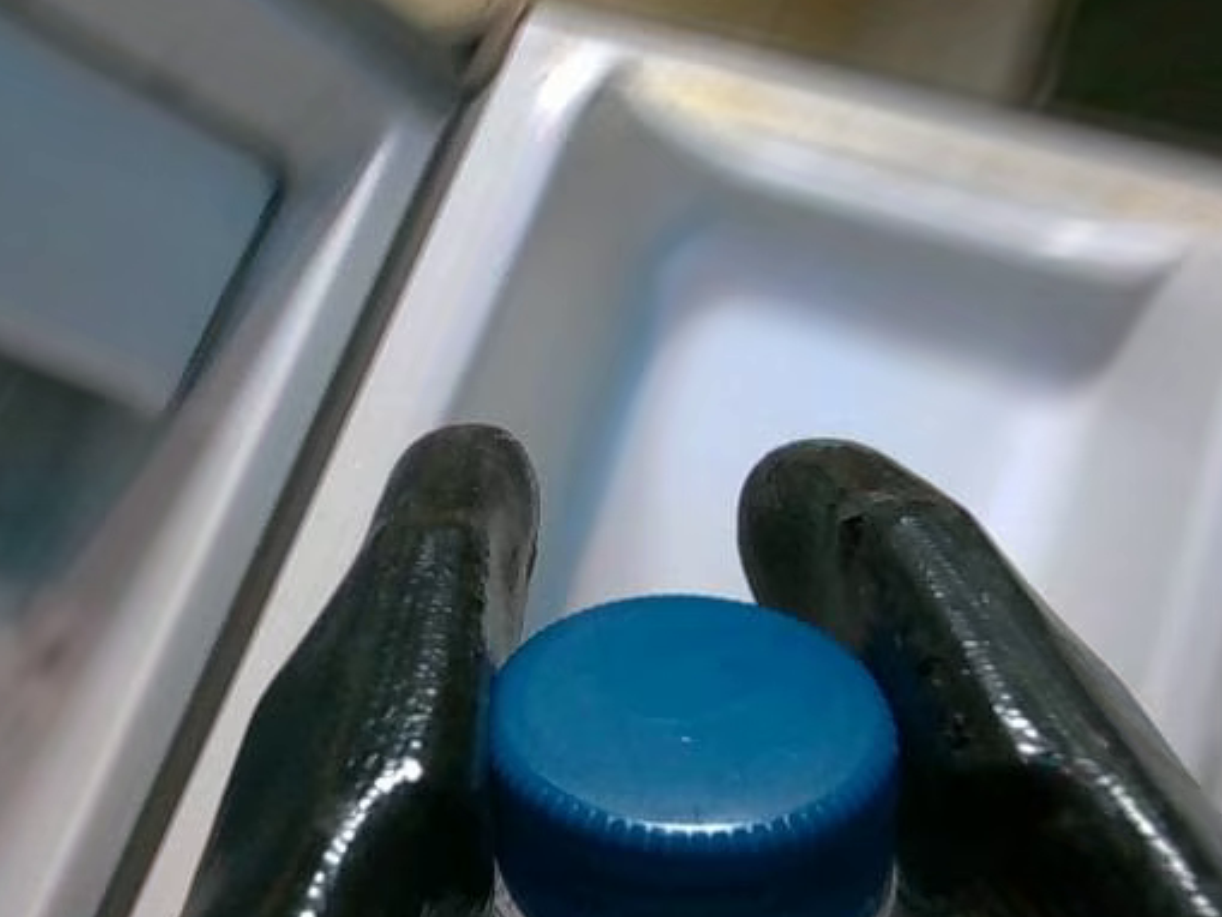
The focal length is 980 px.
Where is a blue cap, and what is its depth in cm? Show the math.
Position in the image: (697, 747)
Endpoints: (493, 788), (894, 788)
Span in the image = 894 - 493 = 401 px
Real span ~ 2.5 cm
Depth = focal length * real span / span in the image = 980 * 2.5 / 401 = 6.1 cm
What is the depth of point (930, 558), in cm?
7.0
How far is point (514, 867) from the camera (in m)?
0.063
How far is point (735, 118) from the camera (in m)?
0.231
